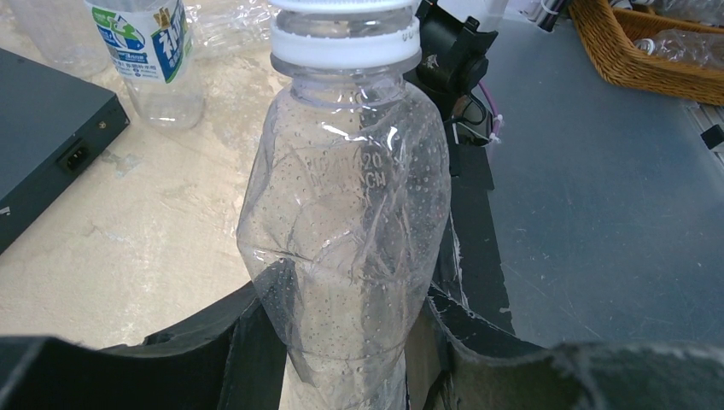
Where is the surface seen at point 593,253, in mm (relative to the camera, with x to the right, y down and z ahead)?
(267, 55, 430)

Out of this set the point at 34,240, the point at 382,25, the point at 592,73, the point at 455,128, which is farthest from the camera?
the point at 592,73

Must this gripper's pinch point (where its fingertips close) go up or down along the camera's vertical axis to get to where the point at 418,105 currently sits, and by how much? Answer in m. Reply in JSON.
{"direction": "up", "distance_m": 0.047}

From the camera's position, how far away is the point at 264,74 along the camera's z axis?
48.0 cm

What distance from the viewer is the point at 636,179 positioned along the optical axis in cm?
50.7

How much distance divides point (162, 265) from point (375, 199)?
323mm

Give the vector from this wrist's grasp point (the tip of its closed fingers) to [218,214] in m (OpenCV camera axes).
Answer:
(-0.143, -0.016, 0.223)

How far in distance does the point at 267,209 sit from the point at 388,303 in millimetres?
36

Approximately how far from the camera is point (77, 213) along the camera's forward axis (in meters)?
0.345

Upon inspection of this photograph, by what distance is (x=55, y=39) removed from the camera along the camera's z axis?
379 millimetres

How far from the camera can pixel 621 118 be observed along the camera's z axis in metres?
0.570

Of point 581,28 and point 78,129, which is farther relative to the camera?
point 581,28

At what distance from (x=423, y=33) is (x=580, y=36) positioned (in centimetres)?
45.1

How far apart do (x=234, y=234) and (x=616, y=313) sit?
1.354ft

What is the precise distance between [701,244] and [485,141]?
0.307 m

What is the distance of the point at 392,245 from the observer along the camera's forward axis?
8.3 centimetres

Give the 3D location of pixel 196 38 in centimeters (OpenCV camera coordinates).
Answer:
(-21.8, -21.6, 46.8)

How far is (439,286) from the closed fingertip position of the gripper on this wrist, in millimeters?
245

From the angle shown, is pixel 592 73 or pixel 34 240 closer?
pixel 34 240

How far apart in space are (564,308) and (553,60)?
0.434 metres

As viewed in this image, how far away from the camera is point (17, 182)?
304 mm

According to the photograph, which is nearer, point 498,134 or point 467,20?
point 467,20

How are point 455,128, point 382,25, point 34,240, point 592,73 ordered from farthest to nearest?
1. point 592,73
2. point 455,128
3. point 34,240
4. point 382,25

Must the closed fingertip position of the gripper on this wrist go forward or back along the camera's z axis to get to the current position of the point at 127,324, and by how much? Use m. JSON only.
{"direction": "forward", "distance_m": 0.159}

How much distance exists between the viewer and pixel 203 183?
1.264ft

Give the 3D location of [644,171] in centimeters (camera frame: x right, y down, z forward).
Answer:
(39.6, -5.0, 52.0)

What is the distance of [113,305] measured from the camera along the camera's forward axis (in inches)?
12.27
